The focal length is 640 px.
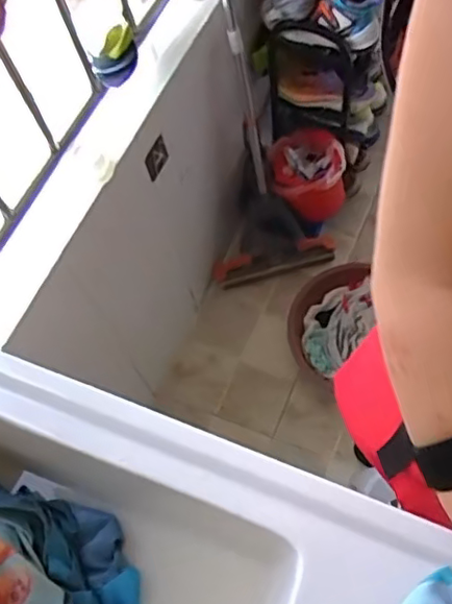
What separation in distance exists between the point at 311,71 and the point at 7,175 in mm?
722

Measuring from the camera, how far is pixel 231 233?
5.443ft

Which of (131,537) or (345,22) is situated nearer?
(131,537)

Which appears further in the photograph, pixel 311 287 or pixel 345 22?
pixel 311 287

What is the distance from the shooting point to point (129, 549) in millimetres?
736

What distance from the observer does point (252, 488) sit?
57.7 centimetres

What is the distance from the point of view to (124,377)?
5.047 feet

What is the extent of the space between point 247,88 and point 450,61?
1.259 meters

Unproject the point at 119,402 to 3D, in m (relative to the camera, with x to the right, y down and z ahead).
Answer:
(-0.101, 0.101, 0.627)

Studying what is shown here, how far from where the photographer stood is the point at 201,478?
593 millimetres

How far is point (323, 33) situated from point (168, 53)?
37.5 centimetres

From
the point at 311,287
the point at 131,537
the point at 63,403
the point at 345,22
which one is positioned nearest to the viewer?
the point at 63,403

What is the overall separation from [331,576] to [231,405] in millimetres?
1151

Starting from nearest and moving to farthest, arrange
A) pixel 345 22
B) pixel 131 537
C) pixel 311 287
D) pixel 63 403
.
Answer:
pixel 63 403 → pixel 131 537 → pixel 345 22 → pixel 311 287

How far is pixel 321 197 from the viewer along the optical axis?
164.2cm

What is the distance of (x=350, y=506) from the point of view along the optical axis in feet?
1.826

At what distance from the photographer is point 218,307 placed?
181.5 cm

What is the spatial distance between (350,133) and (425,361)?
146.5 cm

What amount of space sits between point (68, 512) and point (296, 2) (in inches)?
40.85

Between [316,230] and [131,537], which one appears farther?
[316,230]

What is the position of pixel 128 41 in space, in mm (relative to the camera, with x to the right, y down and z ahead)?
(-141, -390, 1040)

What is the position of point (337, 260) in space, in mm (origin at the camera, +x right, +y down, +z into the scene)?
(322, -109, 1785)

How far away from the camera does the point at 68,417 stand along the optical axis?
638 mm
